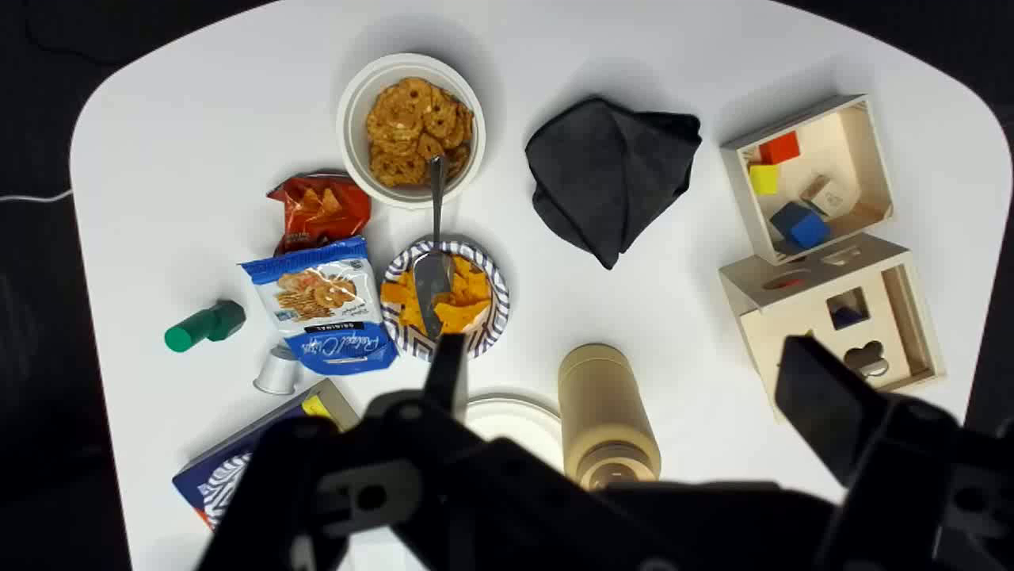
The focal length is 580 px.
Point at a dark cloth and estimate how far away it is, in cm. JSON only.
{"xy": [611, 155], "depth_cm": 61.7}
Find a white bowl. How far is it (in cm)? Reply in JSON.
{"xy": [399, 66], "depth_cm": 58.5}
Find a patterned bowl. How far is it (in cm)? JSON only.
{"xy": [413, 343], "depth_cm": 68.3}
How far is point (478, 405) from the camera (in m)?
0.711
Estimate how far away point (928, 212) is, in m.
0.643
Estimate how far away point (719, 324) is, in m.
0.693
